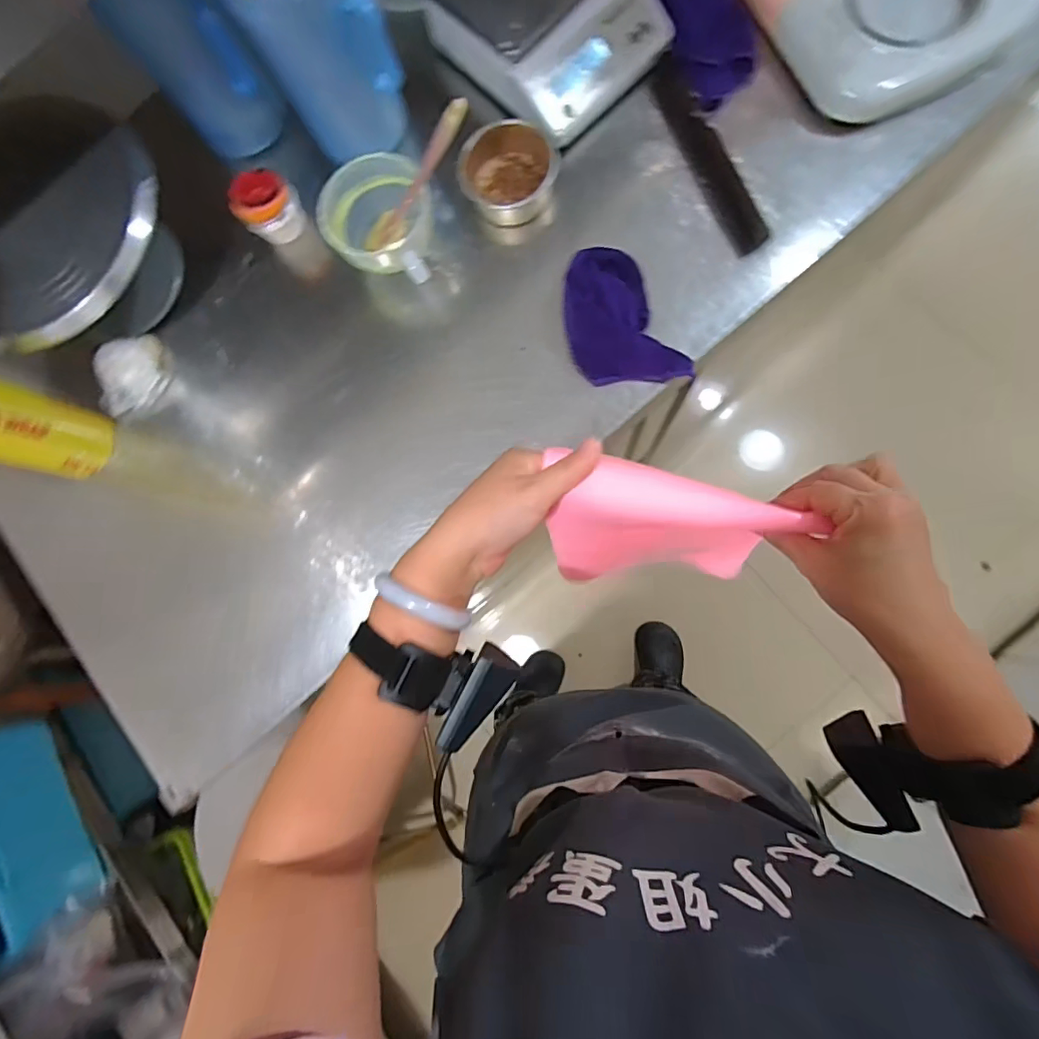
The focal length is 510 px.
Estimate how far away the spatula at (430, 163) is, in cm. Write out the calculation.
Edge pixels: (467, 100), (374, 251)
Real span ≈ 19.8 cm
Span in the image = sqrt((467 - 374)^2 + (251 - 100)^2) = 177 px
Distance from the camera = focal length * real span / span in the image = 510 * 19.8 / 177 = 57.1 cm
